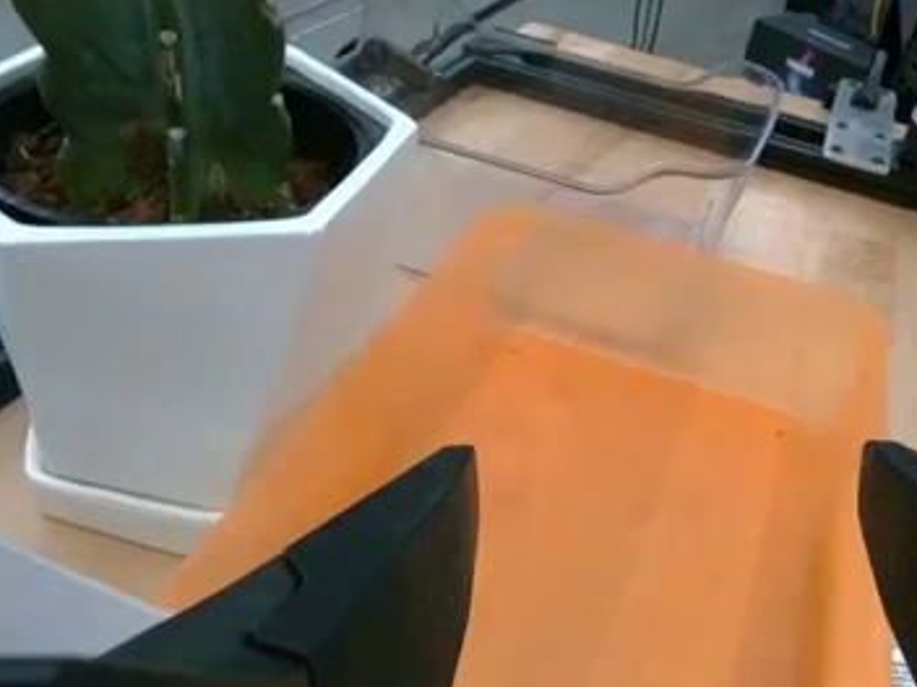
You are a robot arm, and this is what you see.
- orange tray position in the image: <631, 420>
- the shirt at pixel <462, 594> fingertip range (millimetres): shirt not found
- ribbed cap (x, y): ribbed cap not found
